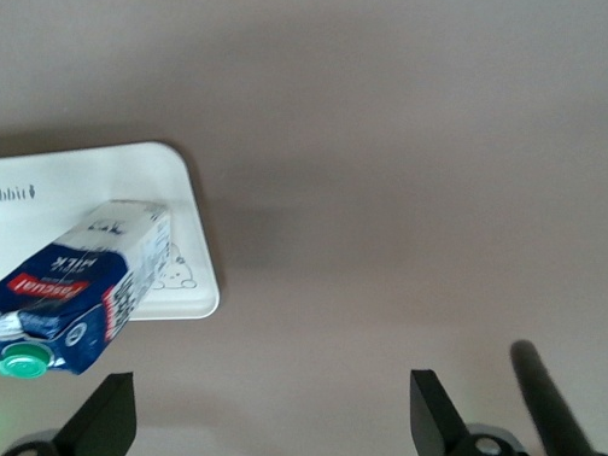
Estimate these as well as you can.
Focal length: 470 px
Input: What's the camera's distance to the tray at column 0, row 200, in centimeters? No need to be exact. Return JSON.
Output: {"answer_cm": 52}
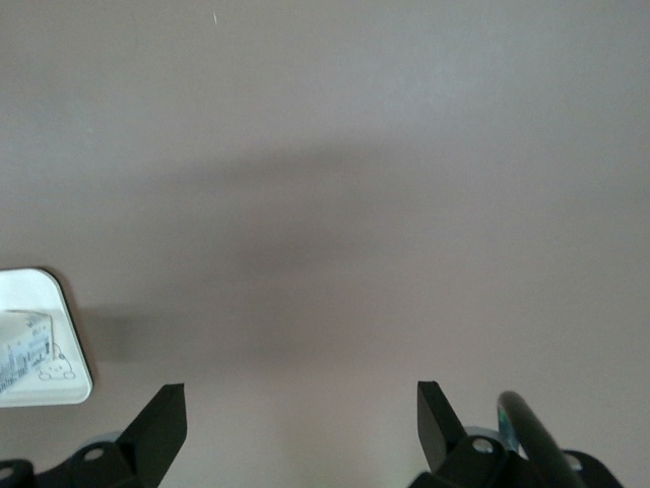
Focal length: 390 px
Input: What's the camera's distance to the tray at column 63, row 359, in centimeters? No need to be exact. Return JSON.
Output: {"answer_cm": 58}
